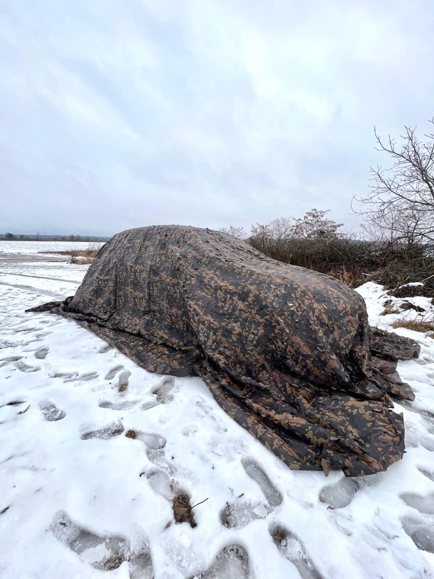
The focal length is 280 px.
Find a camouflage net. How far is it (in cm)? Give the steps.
Position in the image: (254, 341)
Edges: (97, 254), (401, 425)
Size in pixels = √((401 - 97)² + (425 - 254)²) = 349 px
True size ≈ 330.0 cm
Depth = focal length · true size / size in pixels = 280 · 330.0 / 349 = 264.8 cm
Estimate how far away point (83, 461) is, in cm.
186.9
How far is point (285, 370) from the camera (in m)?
2.50
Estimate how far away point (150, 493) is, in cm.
173.1
